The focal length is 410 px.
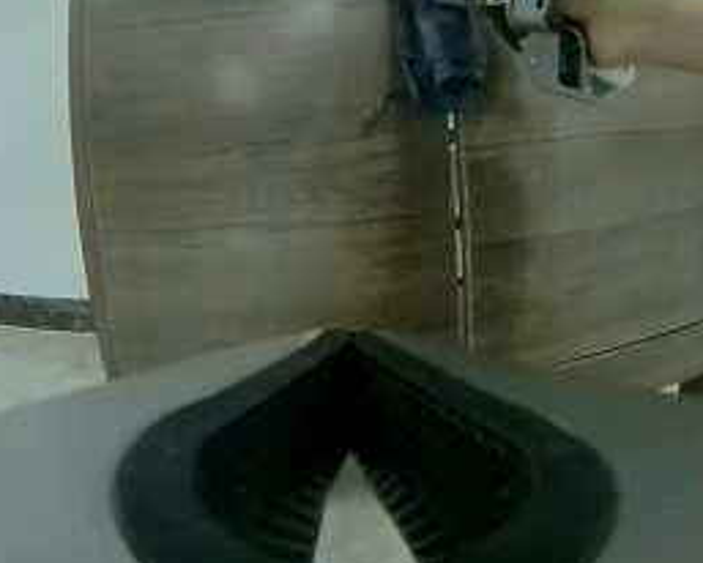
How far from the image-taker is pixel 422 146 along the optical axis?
0.370 meters

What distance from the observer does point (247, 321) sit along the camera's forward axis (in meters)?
0.414

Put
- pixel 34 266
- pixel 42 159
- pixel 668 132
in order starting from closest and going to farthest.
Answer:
pixel 668 132, pixel 42 159, pixel 34 266

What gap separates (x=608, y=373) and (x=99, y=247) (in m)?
0.575

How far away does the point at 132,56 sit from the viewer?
0.317 m

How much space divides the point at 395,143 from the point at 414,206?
6.4 cm

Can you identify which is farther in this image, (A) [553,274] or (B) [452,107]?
(A) [553,274]

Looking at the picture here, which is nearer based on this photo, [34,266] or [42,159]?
[42,159]

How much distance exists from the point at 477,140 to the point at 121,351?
1.385ft

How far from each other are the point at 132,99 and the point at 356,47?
223mm

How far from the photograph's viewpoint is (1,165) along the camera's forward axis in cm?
82.5

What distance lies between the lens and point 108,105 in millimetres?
331

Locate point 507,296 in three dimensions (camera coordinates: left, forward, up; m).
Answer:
(-0.160, 0.426, -0.021)

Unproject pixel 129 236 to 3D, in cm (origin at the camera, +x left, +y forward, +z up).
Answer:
(21.6, 37.6, 3.4)

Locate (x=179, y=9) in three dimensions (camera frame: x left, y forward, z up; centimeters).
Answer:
(16.6, 30.6, 24.5)

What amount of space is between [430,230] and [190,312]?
25.0 cm

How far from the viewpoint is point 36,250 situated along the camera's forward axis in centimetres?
90.6

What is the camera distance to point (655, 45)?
193mm

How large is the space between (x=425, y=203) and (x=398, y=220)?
0.031 metres

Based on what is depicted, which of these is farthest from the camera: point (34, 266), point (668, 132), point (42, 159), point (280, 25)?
point (34, 266)

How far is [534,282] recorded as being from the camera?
0.424 m

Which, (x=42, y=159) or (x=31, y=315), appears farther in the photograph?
(x=31, y=315)

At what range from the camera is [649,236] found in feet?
1.370
